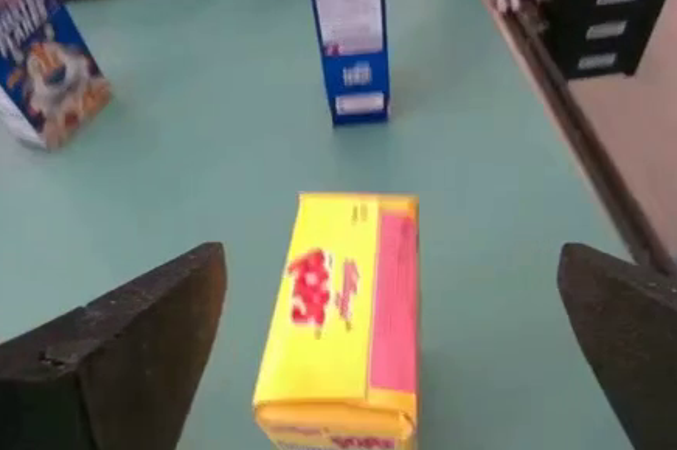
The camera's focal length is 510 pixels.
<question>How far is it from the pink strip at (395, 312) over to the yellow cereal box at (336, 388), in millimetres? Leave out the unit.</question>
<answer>26</answer>
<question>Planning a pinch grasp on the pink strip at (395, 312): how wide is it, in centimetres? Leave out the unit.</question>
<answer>1.2</answer>
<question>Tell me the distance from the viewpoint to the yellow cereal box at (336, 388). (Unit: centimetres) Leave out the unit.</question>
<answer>12.7</answer>
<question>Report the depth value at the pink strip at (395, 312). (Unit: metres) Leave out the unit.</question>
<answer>0.140</answer>
